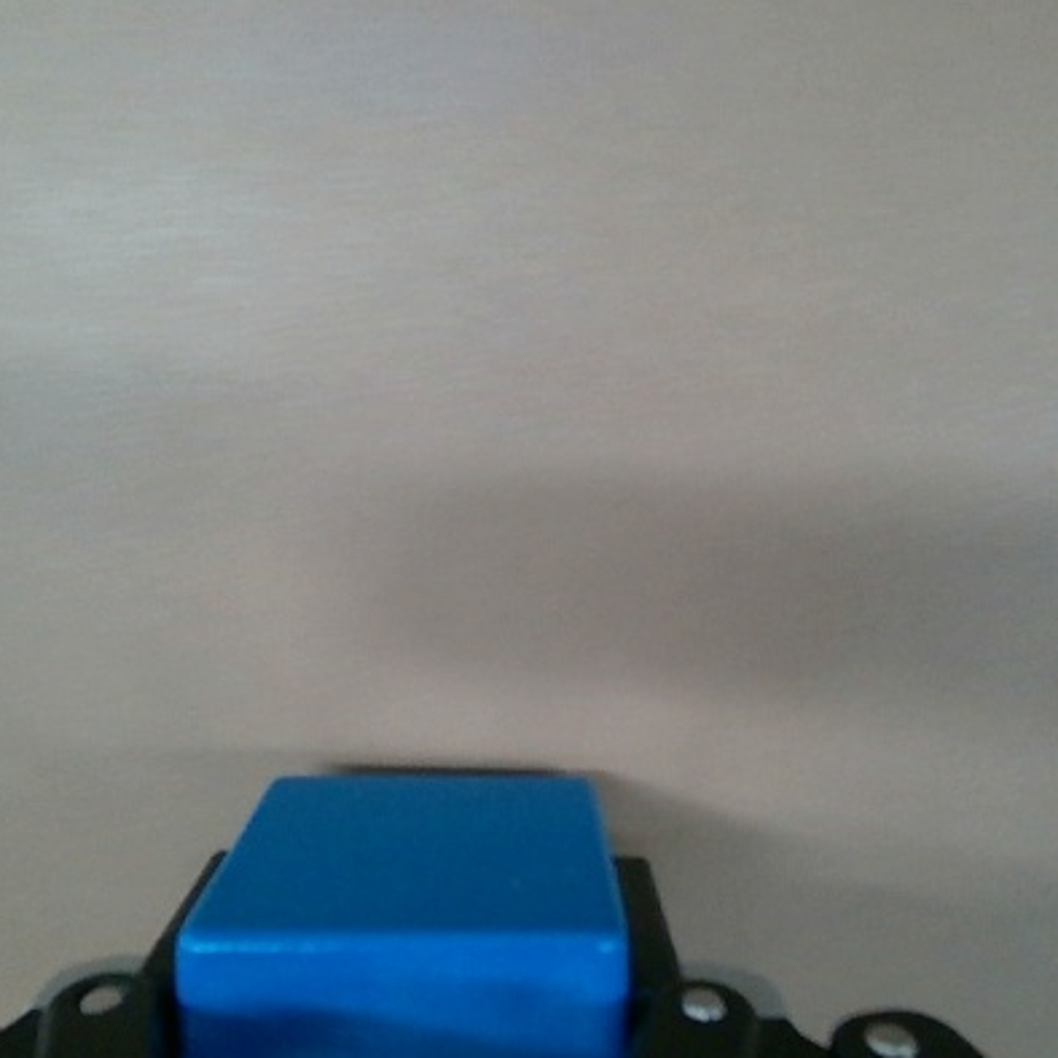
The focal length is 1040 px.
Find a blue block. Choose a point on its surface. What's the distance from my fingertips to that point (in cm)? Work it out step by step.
Where the fingertips would meet: at (437, 914), depth ≈ 16.4 cm
Blue block: at (406, 968), depth ≈ 11.1 cm
Forward = object depth - fingertip depth = 11.1 - 16.4 = -5.3 cm
Right of the fingertips ≈ 0.0 cm
Down from the fingertips ≈ -1.3 cm
Total distance = √(forward² + right² + down²) = √((-5.3)² + 0.0² + (-1.3)²) = 5.5 cm
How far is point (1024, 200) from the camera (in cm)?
14.4
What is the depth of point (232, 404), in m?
0.160
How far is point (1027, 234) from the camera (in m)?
0.145
